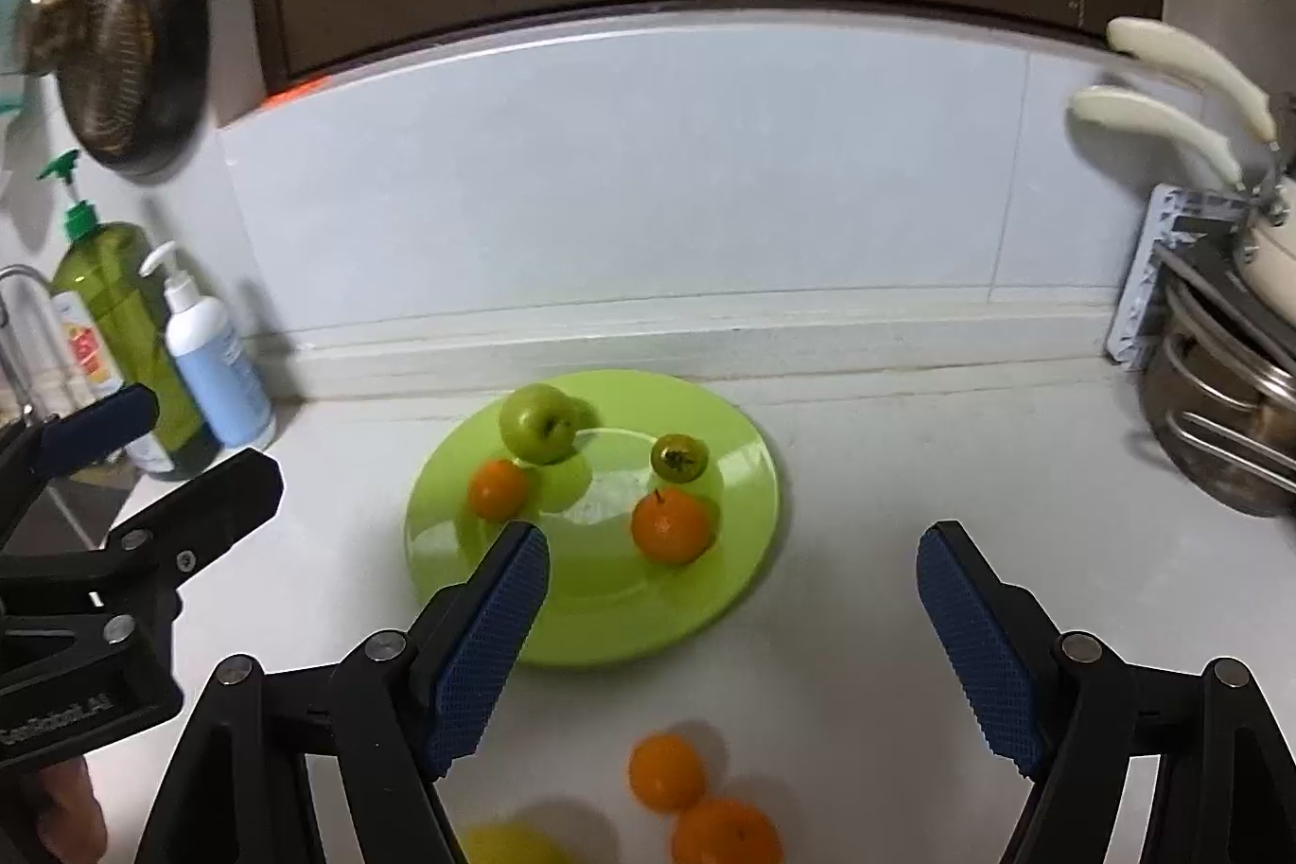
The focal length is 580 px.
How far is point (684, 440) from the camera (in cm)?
34.0
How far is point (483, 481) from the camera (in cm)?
31.3
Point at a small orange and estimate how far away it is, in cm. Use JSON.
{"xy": [499, 489], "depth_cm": 31.3}
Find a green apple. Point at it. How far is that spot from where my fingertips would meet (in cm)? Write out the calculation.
Where the fingertips would meet: pixel (737, 525), depth ≈ 12.9 cm
Green apple: pixel (538, 423), depth ≈ 33.6 cm
Forward = object depth - fingertip depth = 33.6 - 12.9 = 20.7 cm
Right of the fingertips ≈ -11.8 cm
Down from the fingertips ≈ -0.1 cm
Straight-line distance = √(forward² + right² + down²) = √(20.7² + (-11.8)² + (-0.1)²) = 23.8 cm
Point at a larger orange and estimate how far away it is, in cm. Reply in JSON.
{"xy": [669, 527], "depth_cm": 28.3}
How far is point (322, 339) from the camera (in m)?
0.406
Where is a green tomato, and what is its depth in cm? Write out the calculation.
Position in the image: (678, 456)
Edge pixels: (650, 459), (709, 459)
Apparent size = 709 - 650 = 59 px
Real size ≈ 3.5 cm
Distance = focal length · real size / apparent size = 580 · 3.5 / 59 = 34.4 cm
